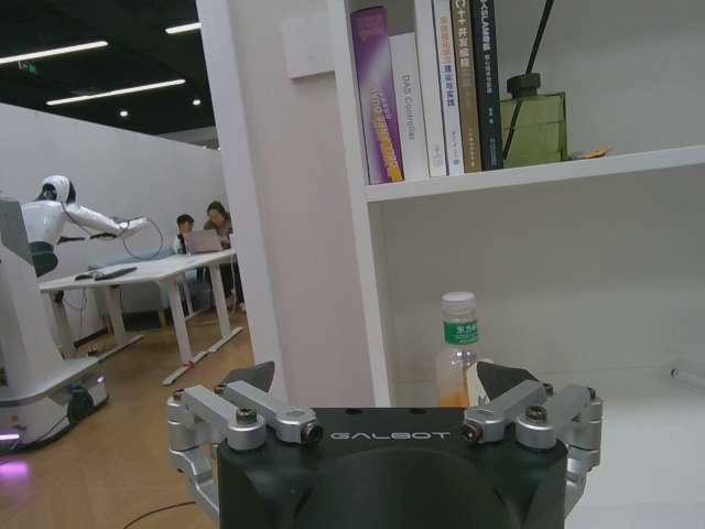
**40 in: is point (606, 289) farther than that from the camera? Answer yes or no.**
no

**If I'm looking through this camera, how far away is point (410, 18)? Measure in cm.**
64.4 cm

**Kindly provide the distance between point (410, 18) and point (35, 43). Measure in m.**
6.897 m

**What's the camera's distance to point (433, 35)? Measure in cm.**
49.4 cm

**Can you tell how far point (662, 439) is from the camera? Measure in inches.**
20.9 in

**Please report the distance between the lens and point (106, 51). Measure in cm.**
582.7 cm

